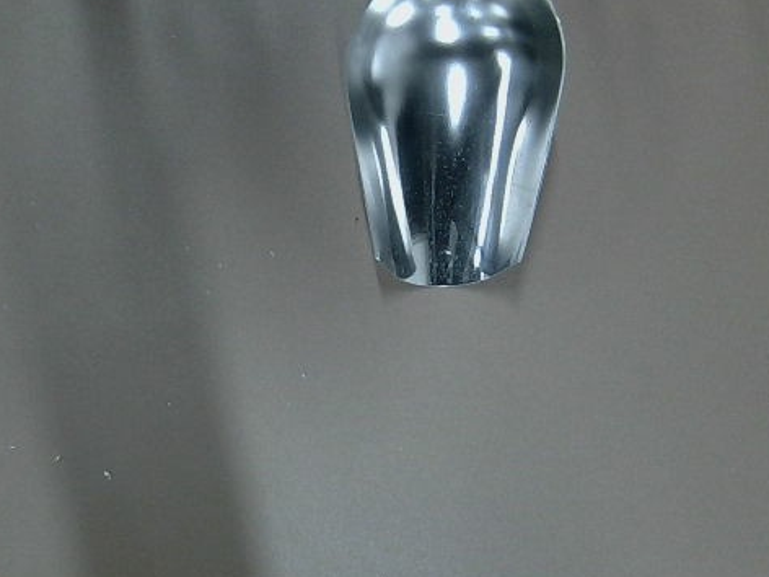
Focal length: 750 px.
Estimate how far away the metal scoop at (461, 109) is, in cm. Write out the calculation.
Physical size ≈ 9.2 cm
Edges: (351, 109), (556, 109)
Apparent size = 556 − 351 = 205 px
Distance = focal length × physical size ÷ apparent size = 750 × 9.2 ÷ 205 = 33.7 cm
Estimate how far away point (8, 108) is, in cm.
38.2
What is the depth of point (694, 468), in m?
0.37
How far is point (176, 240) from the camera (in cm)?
38.0
